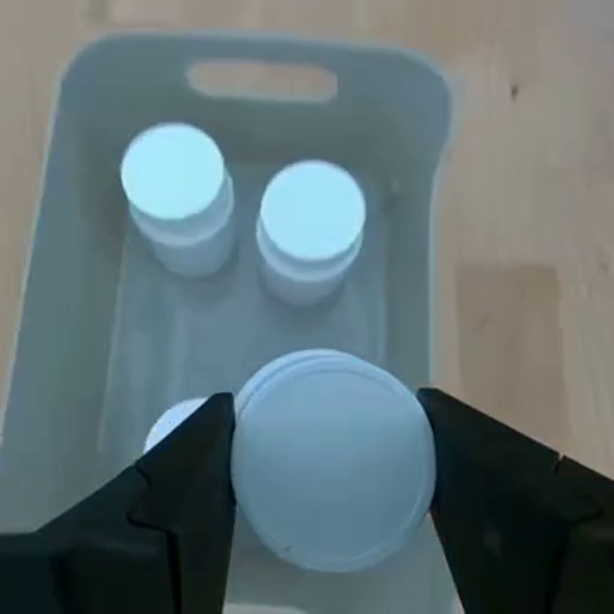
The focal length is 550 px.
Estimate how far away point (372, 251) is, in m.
0.25
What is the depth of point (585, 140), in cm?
26.5
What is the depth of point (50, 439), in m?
0.18
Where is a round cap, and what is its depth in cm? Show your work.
Position in the image: (331, 437)
Edge pixels: (333, 355), (333, 570)
Size in the image = 570 - 355 = 215 px
True size ≈ 3.5 cm
Depth = focal length · true size / size in the image = 550 · 3.5 / 215 = 9.0 cm
